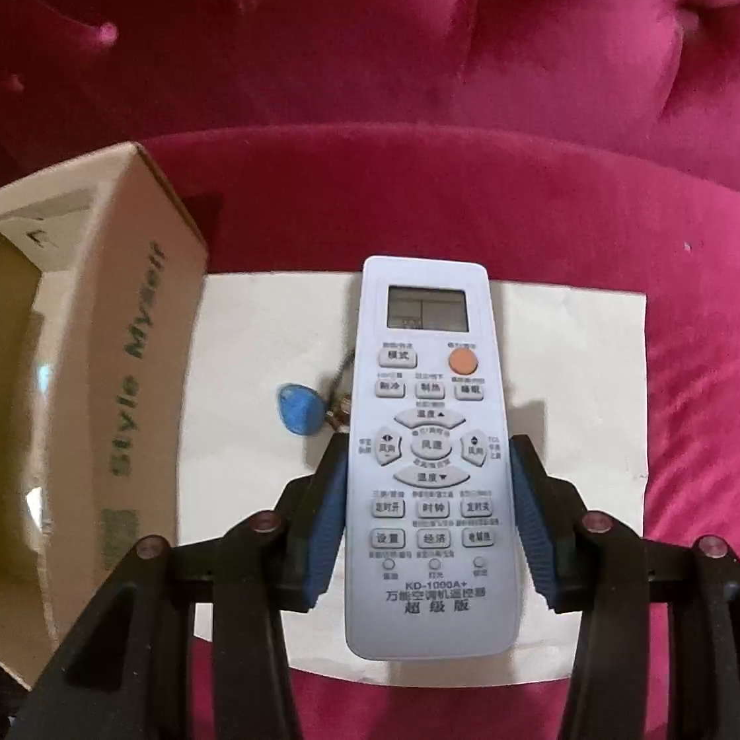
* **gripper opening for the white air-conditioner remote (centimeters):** 4.5
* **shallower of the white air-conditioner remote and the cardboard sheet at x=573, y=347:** white air-conditioner remote
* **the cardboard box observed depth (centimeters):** 13.5
